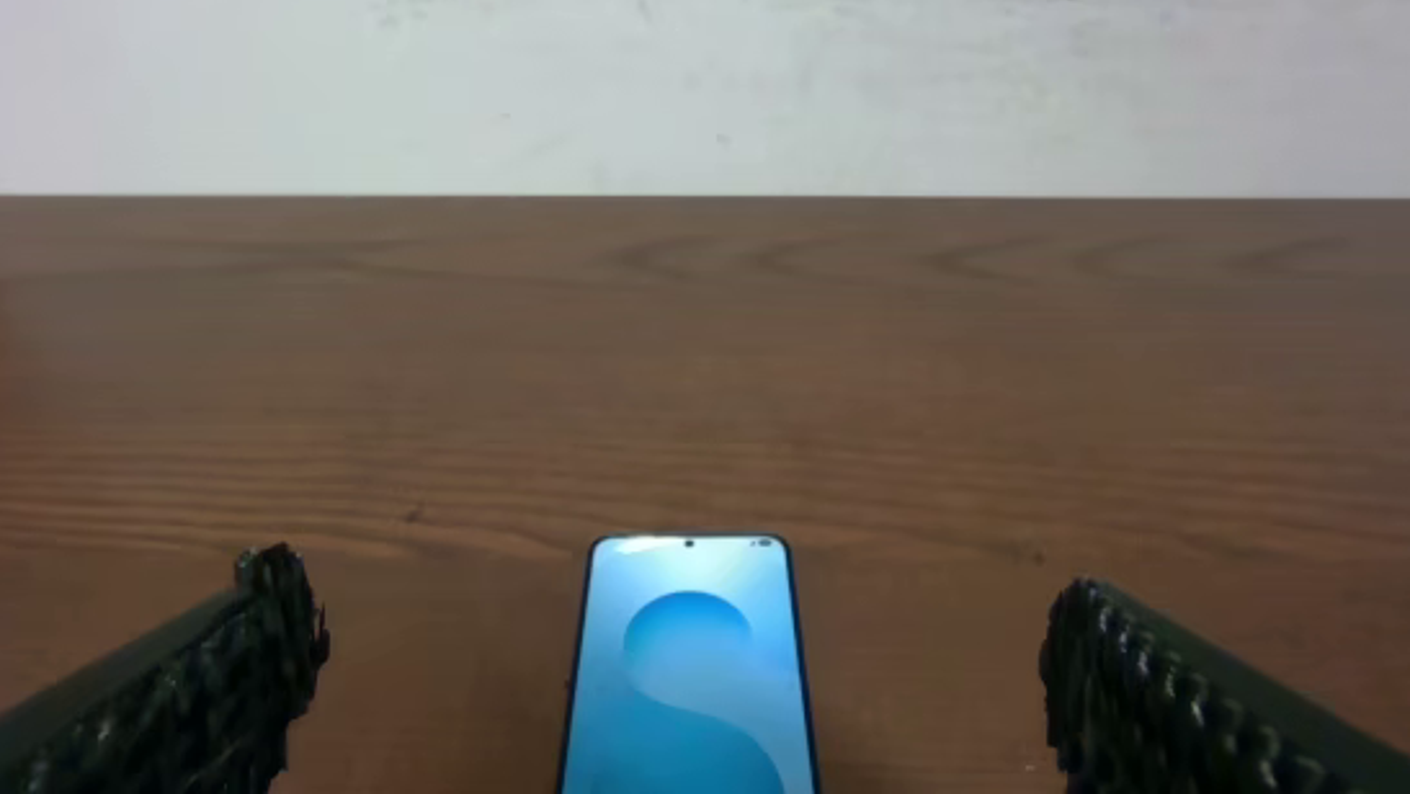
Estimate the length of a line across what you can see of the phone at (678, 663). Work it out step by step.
Actual size ~ 7.5 cm
Opposite edges: (576, 663), (802, 663)
Size in pixels = 802 - 576 = 226 px
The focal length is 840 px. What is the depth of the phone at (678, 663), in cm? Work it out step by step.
Distance = focal length * actual size / size in pixels = 840 * 7.5 / 226 = 27.9 cm
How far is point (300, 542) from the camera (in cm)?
33.1
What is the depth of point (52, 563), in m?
0.32
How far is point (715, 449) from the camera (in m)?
0.38
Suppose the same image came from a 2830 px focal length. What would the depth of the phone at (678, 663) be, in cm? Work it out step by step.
Distance = focal length * actual size / size in pixels = 2830 * 7.5 / 226 = 93.9 cm
